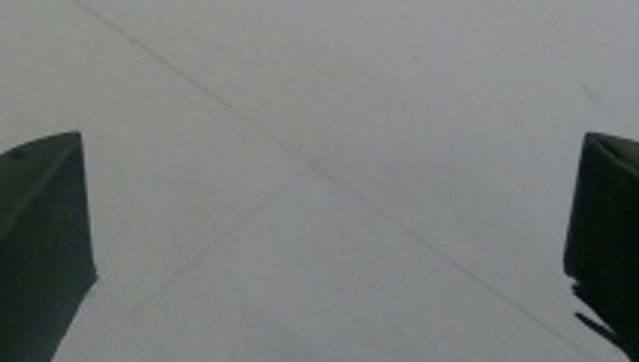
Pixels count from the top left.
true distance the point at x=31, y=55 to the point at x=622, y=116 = 8.0 inches
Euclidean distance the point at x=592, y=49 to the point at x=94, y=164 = 6.9 inches
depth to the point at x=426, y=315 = 6.7 inches
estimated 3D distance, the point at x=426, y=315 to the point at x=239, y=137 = 3.1 inches
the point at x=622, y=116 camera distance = 8.6 inches
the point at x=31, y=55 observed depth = 8.9 inches
